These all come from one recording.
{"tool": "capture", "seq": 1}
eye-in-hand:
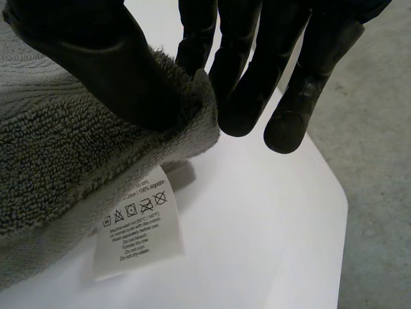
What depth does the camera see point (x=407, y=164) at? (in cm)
51.8
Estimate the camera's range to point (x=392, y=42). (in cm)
46.0
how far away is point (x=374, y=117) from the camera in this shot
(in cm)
51.8
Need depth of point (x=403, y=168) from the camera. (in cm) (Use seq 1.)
52.4
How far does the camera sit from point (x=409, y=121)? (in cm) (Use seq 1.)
49.1
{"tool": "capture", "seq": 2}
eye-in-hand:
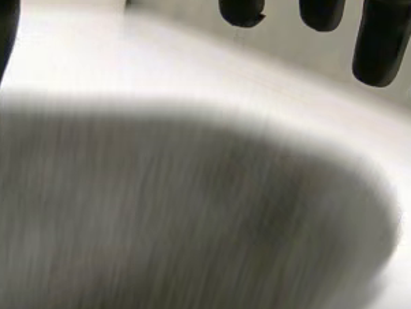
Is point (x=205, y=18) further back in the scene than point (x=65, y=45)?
Yes
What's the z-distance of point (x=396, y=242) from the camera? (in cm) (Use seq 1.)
58.5
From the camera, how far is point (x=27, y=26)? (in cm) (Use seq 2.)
69.3
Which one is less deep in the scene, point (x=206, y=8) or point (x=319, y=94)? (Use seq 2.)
point (x=319, y=94)
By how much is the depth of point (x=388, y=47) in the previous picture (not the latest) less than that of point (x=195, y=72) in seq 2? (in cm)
18.0
